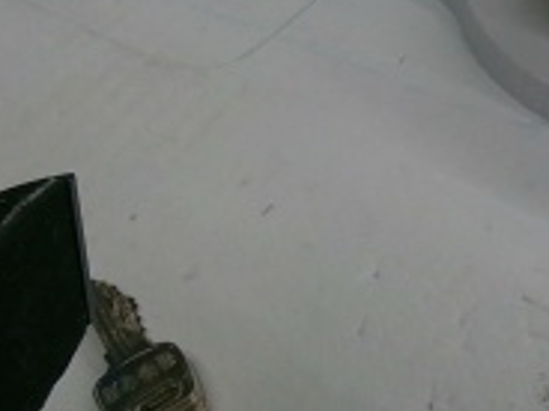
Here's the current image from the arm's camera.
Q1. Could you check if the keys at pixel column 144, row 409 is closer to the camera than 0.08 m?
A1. No

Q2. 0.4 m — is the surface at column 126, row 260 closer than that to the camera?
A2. Yes

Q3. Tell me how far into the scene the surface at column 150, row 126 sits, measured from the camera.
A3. Roughly 0.246 m

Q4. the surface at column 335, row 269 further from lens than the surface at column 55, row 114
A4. No

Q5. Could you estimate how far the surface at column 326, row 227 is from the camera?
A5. Roughly 0.208 m

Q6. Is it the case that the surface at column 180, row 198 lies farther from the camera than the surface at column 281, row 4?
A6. No

